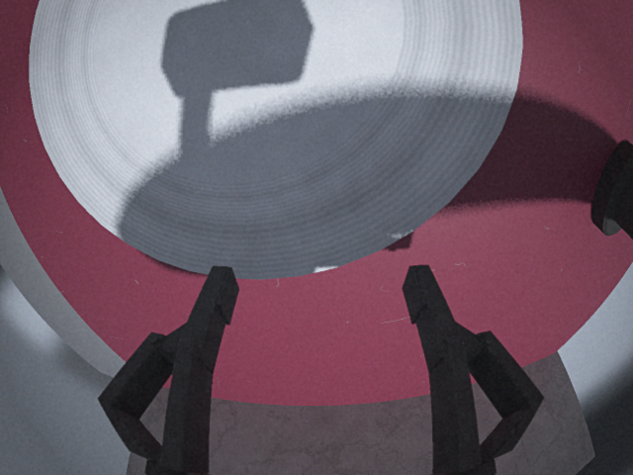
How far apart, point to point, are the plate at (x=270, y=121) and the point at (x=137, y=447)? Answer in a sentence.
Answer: I'd say 129 millimetres.
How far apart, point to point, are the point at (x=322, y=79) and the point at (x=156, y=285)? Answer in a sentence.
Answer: I'd say 179 millimetres.
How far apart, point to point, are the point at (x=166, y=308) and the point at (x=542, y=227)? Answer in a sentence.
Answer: I'd say 310 millimetres.
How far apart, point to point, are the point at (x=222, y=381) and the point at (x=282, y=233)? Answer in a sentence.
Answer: I'd say 284 millimetres.
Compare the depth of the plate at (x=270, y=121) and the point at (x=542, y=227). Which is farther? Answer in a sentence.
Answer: The point at (x=542, y=227) lies farther out.
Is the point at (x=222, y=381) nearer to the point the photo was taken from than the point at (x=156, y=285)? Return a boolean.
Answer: False
